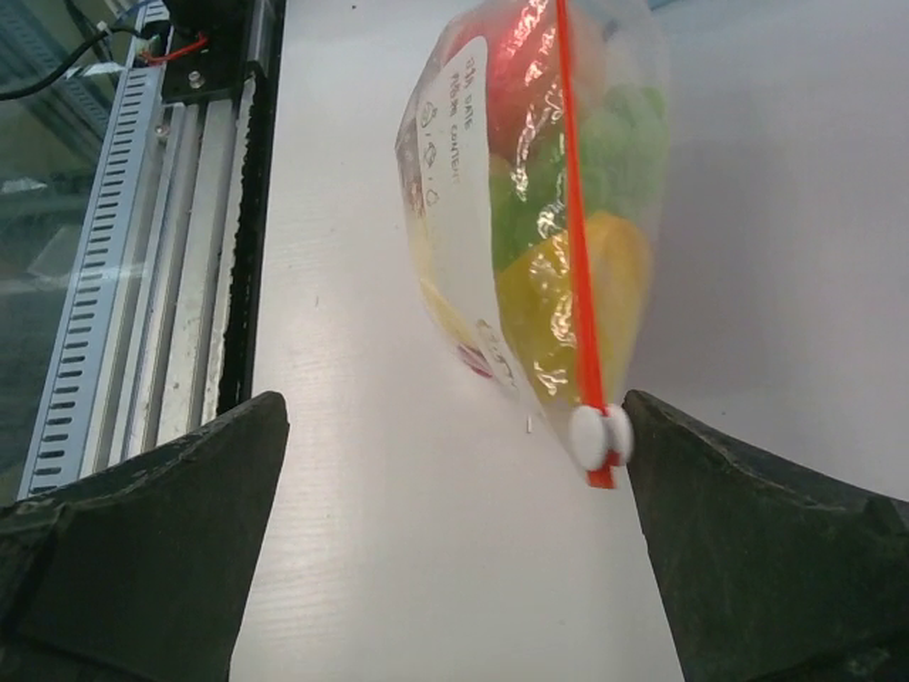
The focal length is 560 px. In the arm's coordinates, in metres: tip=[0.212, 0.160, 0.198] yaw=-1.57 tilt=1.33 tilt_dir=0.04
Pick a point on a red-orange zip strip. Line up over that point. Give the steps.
Red-orange zip strip: at (583, 290)
Where the gripper would land: (499, 504)
Error right in the picture ≈ 0.037 m
Error up in the picture ≈ 0.031 m
Picture right, in the arm's axes = (cos(yaw), sin(yaw)) = (cos(-1.57), sin(-1.57)) = (0.001, -1.000)
Picture up, in the arm's axes = (-sin(yaw), cos(yaw)) = (1.000, 0.001)
Move = error right × picture right + error up × picture up = 0.037 × (0.001, -1.000) + 0.031 × (1.000, 0.001) = (0.031, -0.037) m
Target = tip + move = (0.212, 0.160) + (0.031, -0.037) = (0.243, 0.123) m
Distance to move = √(0.031² + (-0.037)²) = 0.048 m
Lined up to begin with (within 0.02 m)? 0.048 ≥ 0.02, so no
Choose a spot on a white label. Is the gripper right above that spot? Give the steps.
White label: at (452, 145)
Where the gripper would land: (499, 504)
Error right in the picture ≈ -0.002 m
Error up in the picture ≈ 0.100 m
Picture right, in the arm's axes = (cos(yaw), sin(yaw)) = (cos(-1.57), sin(-1.57)) = (0.001, -1.000)
Picture up, in the arm's axes = (-sin(yaw), cos(yaw)) = (1.000, 0.001)
Move = error right × picture right + error up × picture up = -0.002 × (0.001, -1.000) + 0.100 × (1.000, 0.001) = (0.100, 0.002) m
Target = tip + move = (0.212, 0.160) + (0.100, 0.002) = (0.312, 0.162) m
Distance to move = √(0.100² + 0.002²) = 0.100 m
Lined up (within 0.02 m)? 0.100 ≥ 0.02, so no
